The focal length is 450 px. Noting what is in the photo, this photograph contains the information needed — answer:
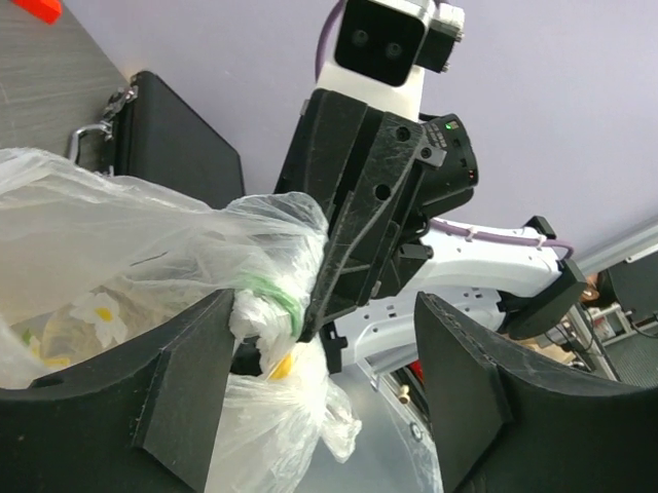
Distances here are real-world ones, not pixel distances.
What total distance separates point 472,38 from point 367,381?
611 mm

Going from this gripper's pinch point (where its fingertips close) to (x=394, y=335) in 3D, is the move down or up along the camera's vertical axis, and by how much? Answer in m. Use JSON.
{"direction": "down", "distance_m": 0.082}

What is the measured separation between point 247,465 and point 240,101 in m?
0.653

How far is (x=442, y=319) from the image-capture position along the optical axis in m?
0.115

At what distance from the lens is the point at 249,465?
162mm

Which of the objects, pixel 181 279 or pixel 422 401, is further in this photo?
pixel 422 401

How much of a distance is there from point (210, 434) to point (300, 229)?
86mm

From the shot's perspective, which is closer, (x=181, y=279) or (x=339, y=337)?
(x=181, y=279)

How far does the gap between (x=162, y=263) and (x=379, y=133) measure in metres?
0.114

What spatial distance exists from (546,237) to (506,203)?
10.83 inches

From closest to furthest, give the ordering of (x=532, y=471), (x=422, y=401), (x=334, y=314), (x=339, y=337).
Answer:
(x=532, y=471), (x=334, y=314), (x=339, y=337), (x=422, y=401)

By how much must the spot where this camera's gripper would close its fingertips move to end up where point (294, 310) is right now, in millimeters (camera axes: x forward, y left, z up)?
(11, 10, -4)

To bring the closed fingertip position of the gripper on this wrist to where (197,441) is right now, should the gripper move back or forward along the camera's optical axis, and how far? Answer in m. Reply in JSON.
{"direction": "back", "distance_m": 0.040}

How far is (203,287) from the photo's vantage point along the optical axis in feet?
0.540

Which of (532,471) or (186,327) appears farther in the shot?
(186,327)

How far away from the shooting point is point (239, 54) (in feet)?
2.273

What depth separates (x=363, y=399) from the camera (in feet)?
2.600

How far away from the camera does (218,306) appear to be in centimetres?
12.9

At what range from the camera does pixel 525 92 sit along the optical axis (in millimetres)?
660

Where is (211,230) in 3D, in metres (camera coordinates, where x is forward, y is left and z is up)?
(0.173, 0.046, 0.006)

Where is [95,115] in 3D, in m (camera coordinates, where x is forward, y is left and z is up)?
(0.598, 0.316, 0.177)

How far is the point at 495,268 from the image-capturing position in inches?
16.79

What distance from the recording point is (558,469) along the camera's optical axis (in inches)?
2.37

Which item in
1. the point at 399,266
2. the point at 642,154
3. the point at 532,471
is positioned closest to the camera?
the point at 532,471

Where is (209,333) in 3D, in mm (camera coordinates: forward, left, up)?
(118, 32, -23)

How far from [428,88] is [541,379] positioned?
66.9 cm

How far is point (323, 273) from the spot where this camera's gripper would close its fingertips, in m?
0.030
